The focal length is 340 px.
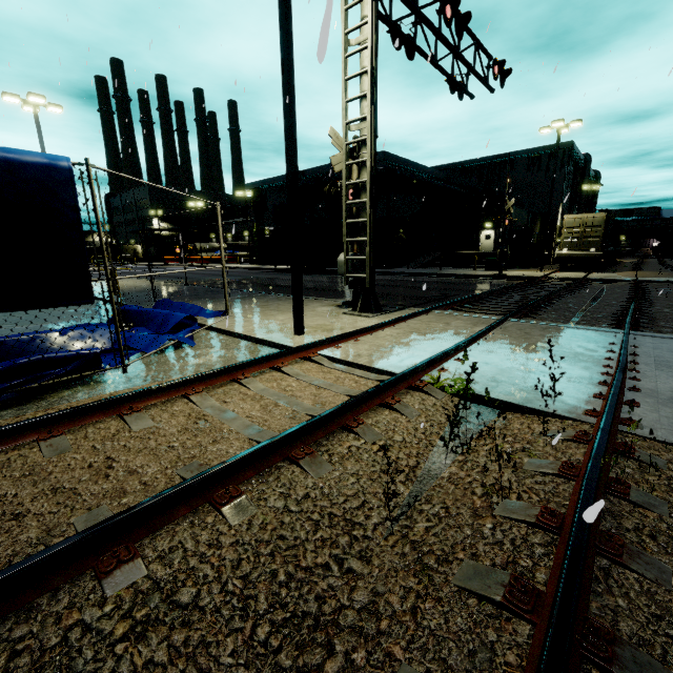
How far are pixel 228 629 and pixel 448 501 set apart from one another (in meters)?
1.68

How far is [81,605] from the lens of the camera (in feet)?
5.74

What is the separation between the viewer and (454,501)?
2586 millimetres

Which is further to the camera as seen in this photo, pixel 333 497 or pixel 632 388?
pixel 632 388

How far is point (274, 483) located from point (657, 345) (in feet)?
24.3

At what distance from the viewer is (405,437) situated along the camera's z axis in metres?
3.48

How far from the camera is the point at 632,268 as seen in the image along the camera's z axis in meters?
27.1

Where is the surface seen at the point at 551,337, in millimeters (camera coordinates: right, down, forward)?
(4433, 11, 6938)

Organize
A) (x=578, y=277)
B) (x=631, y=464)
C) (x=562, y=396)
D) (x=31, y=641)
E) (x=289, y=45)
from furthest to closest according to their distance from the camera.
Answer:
(x=578, y=277)
(x=289, y=45)
(x=562, y=396)
(x=631, y=464)
(x=31, y=641)

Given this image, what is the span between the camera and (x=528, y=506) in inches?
93.8

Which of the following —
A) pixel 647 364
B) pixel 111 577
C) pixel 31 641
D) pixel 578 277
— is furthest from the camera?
pixel 578 277

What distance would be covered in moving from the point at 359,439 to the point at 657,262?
5039 cm

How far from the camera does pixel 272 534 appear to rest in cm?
225

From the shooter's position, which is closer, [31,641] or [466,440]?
[31,641]

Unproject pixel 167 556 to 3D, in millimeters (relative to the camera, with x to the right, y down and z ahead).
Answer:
(-1019, 1330, 2031)

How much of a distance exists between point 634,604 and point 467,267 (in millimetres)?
34813

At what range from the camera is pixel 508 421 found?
383 centimetres

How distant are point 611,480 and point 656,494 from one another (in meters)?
0.30

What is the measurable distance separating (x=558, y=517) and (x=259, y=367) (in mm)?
4102

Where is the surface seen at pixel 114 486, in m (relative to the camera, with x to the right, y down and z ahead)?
(-1.78, 1.20, 2.69)

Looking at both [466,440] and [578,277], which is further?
[578,277]

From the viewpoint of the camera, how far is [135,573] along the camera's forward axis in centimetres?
191

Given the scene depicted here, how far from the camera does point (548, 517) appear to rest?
87.1 inches
